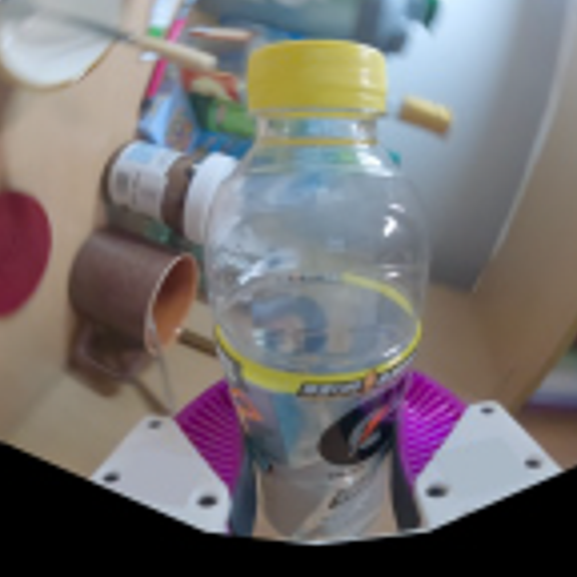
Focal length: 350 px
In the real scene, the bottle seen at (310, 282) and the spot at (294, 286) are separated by 3 mm, point to point.
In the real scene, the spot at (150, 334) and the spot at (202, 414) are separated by 224 mm, point to point.
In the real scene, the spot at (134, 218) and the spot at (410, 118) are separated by 296 mm, point to point.
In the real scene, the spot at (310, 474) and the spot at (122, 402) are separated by 267 mm, point to point.
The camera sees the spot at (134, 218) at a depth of 345 mm.
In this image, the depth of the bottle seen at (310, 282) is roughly 72 mm.
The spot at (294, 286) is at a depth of 73 mm.
